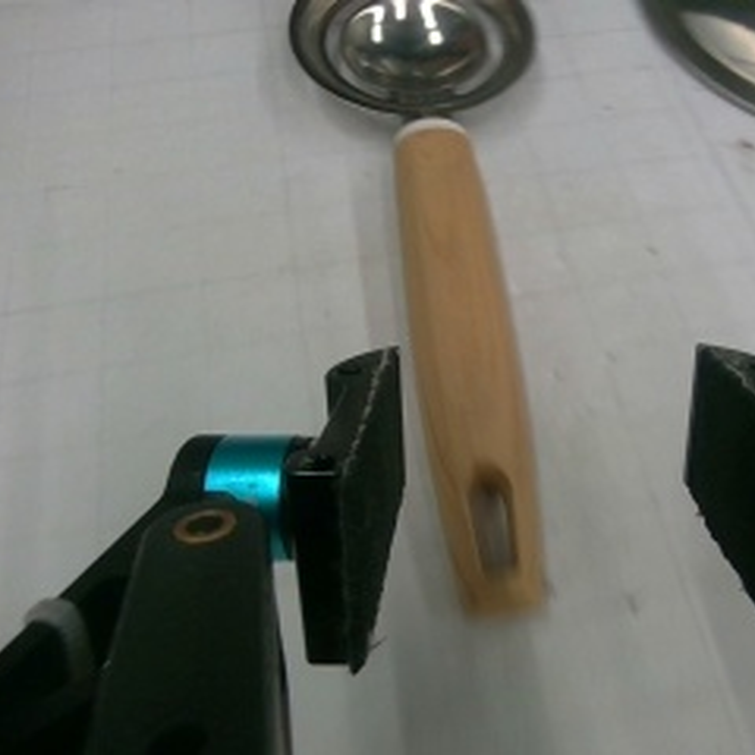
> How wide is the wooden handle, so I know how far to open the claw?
The wooden handle is roughly 0.023 metres across.
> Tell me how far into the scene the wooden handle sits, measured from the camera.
The picture puts the wooden handle at a depth of 0.148 metres.
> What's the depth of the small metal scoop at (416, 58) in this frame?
From the look of it, the small metal scoop at (416, 58) is 0.212 metres from the camera.
